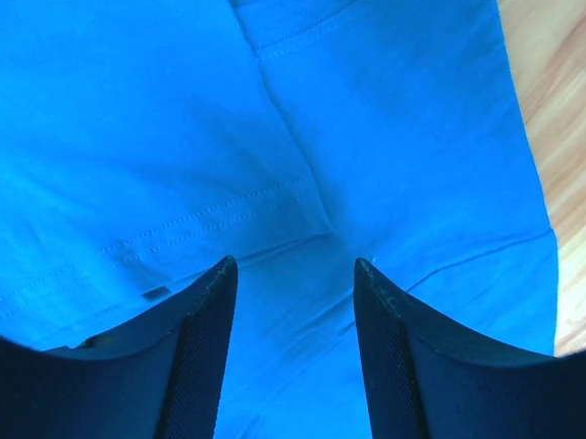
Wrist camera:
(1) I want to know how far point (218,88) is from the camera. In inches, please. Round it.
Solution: 6 in
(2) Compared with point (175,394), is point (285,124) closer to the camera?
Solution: No
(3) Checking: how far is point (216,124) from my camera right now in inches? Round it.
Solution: 6 in
